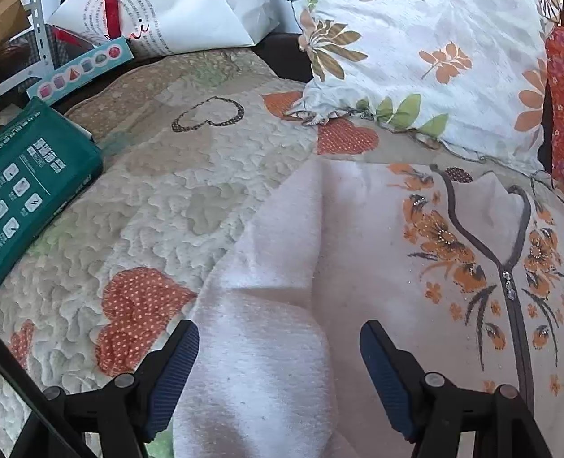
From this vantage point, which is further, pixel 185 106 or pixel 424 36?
pixel 185 106

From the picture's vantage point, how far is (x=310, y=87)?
1.322 ft

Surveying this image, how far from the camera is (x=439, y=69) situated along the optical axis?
0.929 ft

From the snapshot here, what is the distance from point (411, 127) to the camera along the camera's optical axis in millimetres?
338

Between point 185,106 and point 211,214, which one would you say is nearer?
point 211,214

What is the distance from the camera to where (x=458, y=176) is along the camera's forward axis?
29.5 cm

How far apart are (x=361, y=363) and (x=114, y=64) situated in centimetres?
57.1

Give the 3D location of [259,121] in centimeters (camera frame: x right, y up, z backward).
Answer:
(-3.1, 14.9, -36.1)

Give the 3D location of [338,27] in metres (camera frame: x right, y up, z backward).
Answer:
(0.087, 0.315, -0.337)

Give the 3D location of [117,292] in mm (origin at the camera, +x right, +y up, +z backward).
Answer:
(-133, -49, -189)

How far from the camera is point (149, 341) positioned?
6.35 inches

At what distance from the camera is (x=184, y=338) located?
0.09m

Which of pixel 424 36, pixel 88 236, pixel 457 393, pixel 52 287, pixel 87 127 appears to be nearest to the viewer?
pixel 457 393

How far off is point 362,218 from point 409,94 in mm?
218

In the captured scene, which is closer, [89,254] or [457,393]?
[457,393]

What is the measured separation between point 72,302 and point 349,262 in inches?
9.39

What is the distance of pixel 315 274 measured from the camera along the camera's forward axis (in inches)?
8.35

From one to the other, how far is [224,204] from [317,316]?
134 mm

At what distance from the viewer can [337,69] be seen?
0.35m

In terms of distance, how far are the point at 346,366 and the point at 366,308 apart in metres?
0.05

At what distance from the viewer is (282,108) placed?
0.38m

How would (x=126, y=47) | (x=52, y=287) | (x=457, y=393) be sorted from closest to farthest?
(x=457, y=393) → (x=52, y=287) → (x=126, y=47)

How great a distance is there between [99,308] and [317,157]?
0.27 meters
